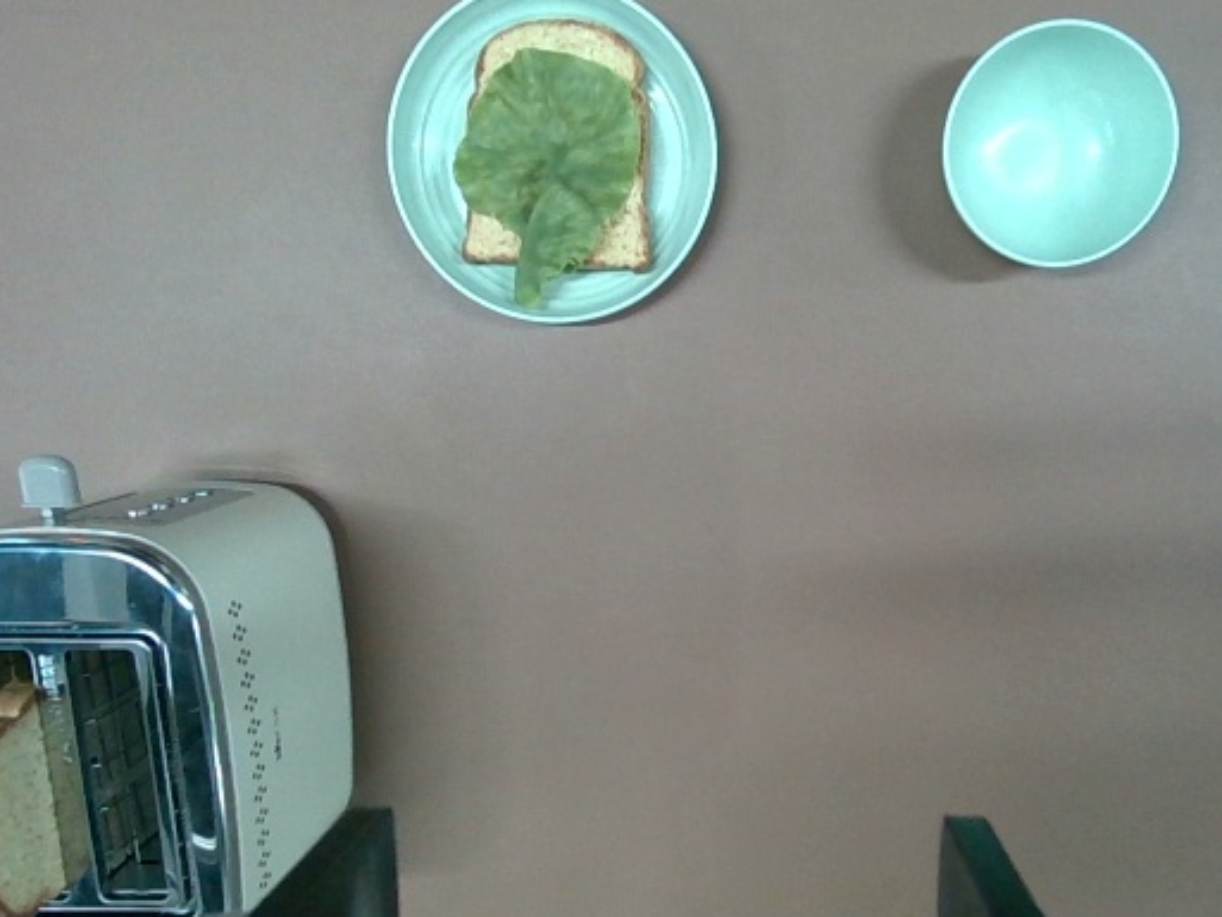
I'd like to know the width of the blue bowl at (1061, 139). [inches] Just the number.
5.2
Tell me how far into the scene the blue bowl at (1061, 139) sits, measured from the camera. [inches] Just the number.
22.1
